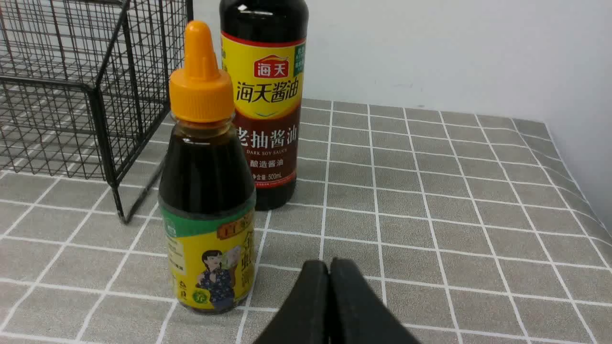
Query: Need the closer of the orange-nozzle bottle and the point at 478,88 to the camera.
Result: orange-nozzle bottle
